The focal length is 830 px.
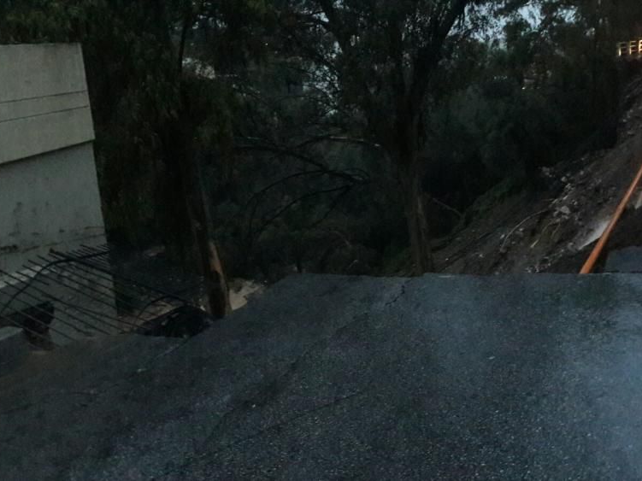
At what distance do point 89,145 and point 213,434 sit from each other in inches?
179

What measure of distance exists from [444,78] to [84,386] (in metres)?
14.6

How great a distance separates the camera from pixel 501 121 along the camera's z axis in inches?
1097

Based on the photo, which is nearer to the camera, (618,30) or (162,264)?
(162,264)

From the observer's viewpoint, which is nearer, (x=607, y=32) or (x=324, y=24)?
(x=324, y=24)

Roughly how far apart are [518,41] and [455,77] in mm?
8451

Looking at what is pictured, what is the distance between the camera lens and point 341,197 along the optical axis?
23915 mm

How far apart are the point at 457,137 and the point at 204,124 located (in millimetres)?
19504

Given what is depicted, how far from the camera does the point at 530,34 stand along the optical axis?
25161 mm

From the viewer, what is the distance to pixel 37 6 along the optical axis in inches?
460

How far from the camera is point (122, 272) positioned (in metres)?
6.90

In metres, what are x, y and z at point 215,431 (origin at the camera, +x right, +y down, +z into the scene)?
(-0.44, 0.81, 3.54)

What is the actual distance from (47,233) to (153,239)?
11.6 metres

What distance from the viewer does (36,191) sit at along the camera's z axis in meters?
6.66

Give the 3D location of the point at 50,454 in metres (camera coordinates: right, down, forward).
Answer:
(-1.15, 0.92, 3.58)

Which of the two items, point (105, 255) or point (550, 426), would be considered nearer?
point (550, 426)

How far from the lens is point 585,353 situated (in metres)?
3.85

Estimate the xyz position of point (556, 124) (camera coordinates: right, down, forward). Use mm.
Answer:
(7736, -3812, 27027)

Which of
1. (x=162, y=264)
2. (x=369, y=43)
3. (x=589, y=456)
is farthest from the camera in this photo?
(x=369, y=43)

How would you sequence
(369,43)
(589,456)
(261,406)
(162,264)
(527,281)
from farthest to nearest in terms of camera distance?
1. (369,43)
2. (162,264)
3. (527,281)
4. (261,406)
5. (589,456)

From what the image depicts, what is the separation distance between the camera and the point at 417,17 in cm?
1612

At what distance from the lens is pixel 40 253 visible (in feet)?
21.8

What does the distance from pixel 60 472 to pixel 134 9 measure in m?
10.6
